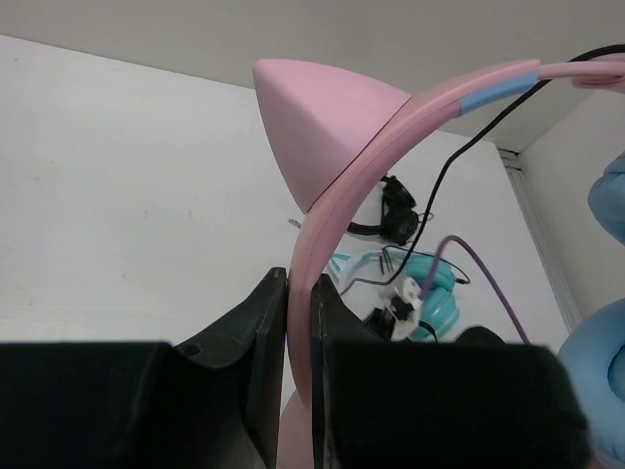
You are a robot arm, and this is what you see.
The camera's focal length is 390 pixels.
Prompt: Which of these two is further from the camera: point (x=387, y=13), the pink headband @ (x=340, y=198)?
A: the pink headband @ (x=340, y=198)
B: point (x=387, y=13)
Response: B

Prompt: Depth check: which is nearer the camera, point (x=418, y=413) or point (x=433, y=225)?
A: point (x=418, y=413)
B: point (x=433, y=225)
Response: A

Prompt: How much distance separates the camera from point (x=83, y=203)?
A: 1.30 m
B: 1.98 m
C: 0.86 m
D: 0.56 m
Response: D

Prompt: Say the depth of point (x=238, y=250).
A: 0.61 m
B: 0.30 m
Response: A

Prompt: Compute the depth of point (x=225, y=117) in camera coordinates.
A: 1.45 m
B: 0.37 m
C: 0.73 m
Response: C

